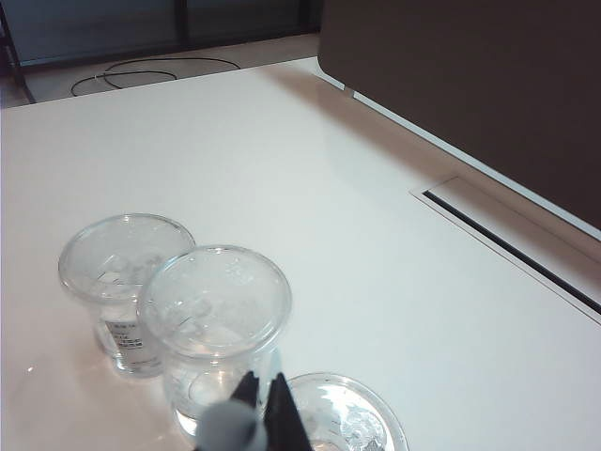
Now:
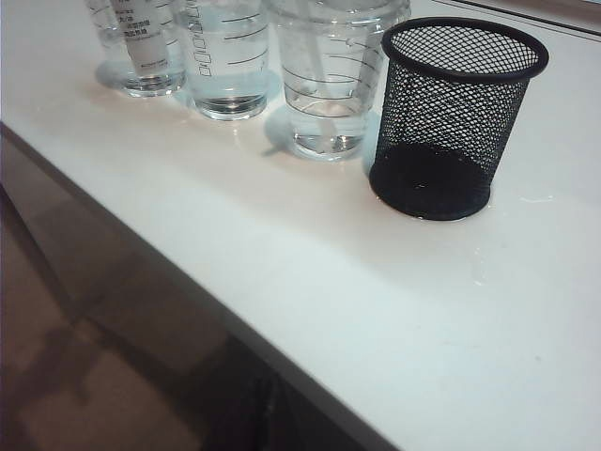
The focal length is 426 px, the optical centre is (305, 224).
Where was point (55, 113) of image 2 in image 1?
[36, 393]
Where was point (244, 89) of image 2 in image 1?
hidden
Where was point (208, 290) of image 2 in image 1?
out of view
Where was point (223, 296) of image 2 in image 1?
out of view
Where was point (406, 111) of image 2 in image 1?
out of view
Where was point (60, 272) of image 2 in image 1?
hidden
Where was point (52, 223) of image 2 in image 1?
hidden
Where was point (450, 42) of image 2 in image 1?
out of view
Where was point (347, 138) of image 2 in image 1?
out of view
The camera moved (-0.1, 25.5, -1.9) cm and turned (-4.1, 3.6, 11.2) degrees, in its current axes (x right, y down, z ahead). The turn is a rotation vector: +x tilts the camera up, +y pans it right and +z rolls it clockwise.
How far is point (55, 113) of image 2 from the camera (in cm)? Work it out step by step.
In image 1: (36, 393)
Lens distortion: small
Corrected for the turn = (36, 393) rotated by (4.1, -3.6, -11.2) degrees = (42, 416)
Disparity in y = 416 − 113 = 303 px
Pixels from centre = 416 − 224 = 192 px
Depth = (focal length × move down − pixels from centre × move ahead) / disparity = (426 × 25.5 − 192 × (-1.9)) / 303 = (10863 − (-364.8)) / 303 = 11227.8 / 303 = 37.1 cm
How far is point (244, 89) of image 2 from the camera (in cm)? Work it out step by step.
In image 1: hidden, so can't triangulate
Estimated depth ≈ 35.1 cm
